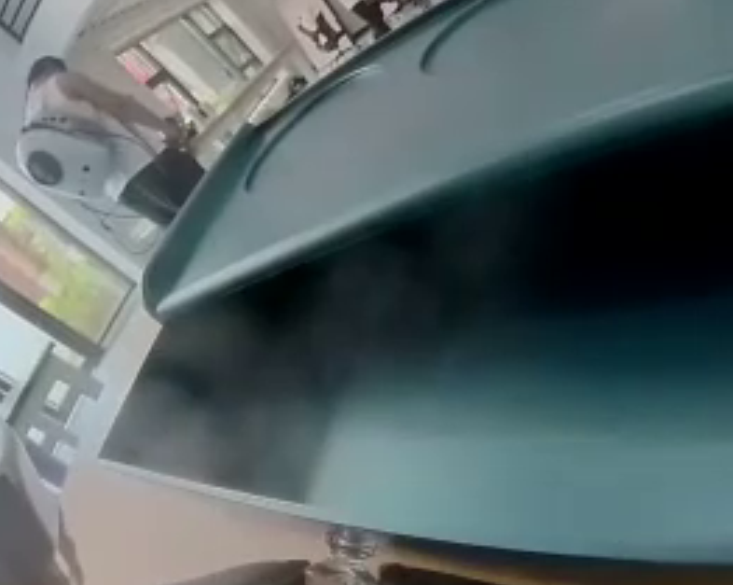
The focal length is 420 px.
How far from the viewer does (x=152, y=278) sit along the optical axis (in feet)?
0.66

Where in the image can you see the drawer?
(633, 390)

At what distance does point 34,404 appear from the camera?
101.2cm

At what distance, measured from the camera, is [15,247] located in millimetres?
3874

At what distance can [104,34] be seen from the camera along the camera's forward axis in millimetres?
5028

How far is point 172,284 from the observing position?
0.20 metres

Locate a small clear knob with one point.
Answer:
(339, 569)

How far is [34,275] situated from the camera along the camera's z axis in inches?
156.75

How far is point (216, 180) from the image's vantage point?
237 mm
